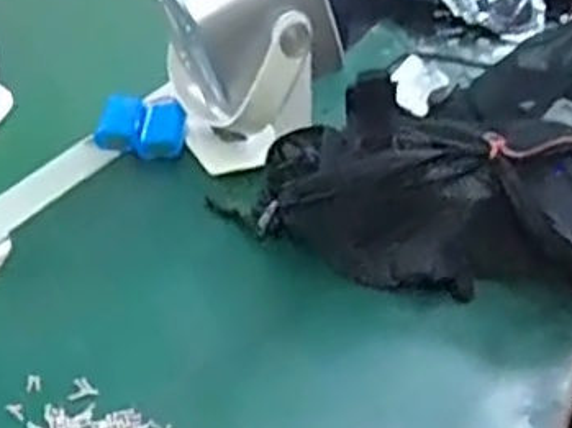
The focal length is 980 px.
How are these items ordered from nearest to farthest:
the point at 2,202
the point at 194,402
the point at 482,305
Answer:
1. the point at 194,402
2. the point at 482,305
3. the point at 2,202

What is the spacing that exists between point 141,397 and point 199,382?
0.116ft

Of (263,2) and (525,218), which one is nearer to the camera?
(525,218)

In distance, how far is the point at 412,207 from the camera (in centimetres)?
67.5

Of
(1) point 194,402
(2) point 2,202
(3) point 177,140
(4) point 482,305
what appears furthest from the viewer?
(3) point 177,140

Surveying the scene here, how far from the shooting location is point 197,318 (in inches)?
24.37

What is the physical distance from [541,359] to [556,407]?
37 millimetres

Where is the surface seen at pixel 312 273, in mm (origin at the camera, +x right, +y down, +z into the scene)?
(18, 41, 679)

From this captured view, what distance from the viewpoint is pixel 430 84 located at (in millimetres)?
924

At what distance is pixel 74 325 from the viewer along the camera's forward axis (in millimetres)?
613

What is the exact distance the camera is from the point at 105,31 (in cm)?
162.4

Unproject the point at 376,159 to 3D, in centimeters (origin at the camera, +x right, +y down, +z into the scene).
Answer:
(6.2, -3.7, 68.1)

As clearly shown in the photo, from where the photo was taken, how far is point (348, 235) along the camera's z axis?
2.293 ft

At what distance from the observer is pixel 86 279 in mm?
658

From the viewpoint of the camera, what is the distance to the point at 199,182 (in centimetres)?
78.2

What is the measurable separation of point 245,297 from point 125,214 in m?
0.14

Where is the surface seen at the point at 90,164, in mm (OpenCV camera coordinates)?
(-158, -39, 793)

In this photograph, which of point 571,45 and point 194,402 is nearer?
point 194,402

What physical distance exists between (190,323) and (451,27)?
1.995 feet

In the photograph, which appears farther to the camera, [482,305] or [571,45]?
[571,45]

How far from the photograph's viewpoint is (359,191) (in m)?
0.69

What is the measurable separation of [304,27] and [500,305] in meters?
0.26

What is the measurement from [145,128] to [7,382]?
1.074 ft
